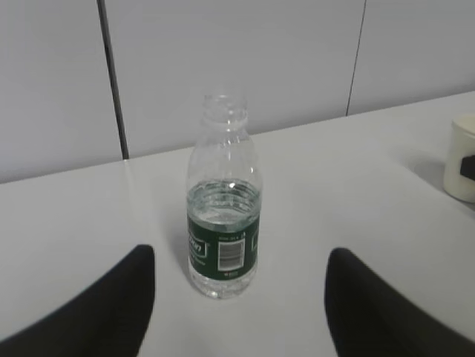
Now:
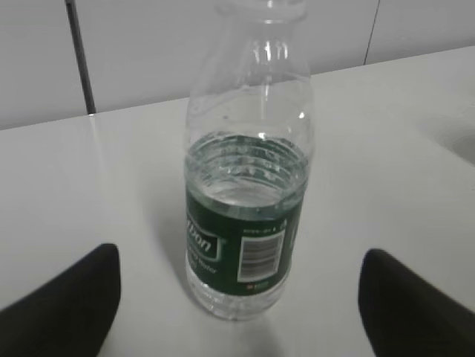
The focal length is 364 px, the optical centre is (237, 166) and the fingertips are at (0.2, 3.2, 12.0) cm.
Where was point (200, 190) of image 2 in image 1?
[195, 215]
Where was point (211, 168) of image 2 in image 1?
[201, 203]
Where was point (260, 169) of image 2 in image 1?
[229, 201]
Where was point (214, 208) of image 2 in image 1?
[202, 225]
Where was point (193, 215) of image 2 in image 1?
[191, 230]
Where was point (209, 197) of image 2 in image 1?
[200, 219]
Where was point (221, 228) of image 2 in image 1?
[206, 237]
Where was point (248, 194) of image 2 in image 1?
[221, 216]
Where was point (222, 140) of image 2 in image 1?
[206, 186]
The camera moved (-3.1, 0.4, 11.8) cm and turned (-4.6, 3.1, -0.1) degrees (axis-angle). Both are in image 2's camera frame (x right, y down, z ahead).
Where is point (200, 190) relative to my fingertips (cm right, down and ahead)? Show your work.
In image 1: (195, 215)
Lens distortion: small
Corrected for the turn = (195, 215) rotated by (4.6, -3.1, 0.1) degrees = (175, 186)
Shift in x = 175 − 200 = -25 px
Pixels from centre = 175 − 237 = -62 px
Depth = (focal length × move right − pixels from centre × move ahead) / shift = (364 × (-3.1) − (-62) × 11.8) / (-25) = (-1128.4 − (-731.6)) / (-25) = -396.8 / (-25) = 15.9 cm
Right of the camera = (x − centre x) × depth / focal length = (200 − 237) × 15.9 / 364 = -1.6 cm
Down from the camera = (y − centre y) × depth / focal length = (190 − 166) × 15.9 / 364 = 1.0 cm
From the fingertips = (right, down, depth) − fingertips = (-1.6, 1.0, 15.9) − (0.2, 3.2, 12.0) = (-1.8, -2.2, 3.9) cm
If I closed now, would that point be between the fingertips? no
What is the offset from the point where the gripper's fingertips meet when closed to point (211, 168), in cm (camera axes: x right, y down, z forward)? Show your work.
In image 1: (201, 203)
Lens distortion: small
Corrected for the turn = (201, 203) rotated by (4.6, -3.1, 0.1) degrees = (181, 174)
Shift in x = 181 − 211 = -30 px
Pixels from centre = 181 − 237 = -56 px
Depth = (focal length × move right − pixels from centre × move ahead) / shift = (364 × (-3.1) − (-56) × 11.8) / (-30) = (-1128.4 − (-660.8)) / (-30) = -467.6 / (-30) = 15.6 cm
Right of the camera = (x − centre x) × depth / focal length = (211 − 237) × 15.6 / 364 = -1.1 cm
Down from the camera = (y − centre y) × depth / focal length = (168 − 166) × 15.6 / 364 = 0.1 cm
From the fingertips = (right, down, depth) − fingertips = (-1.1, 0.1, 15.6) − (0.2, 3.2, 12.0) = (-1.3, -3.1, 3.6) cm
If I closed now, would that point be between the fingertips? no
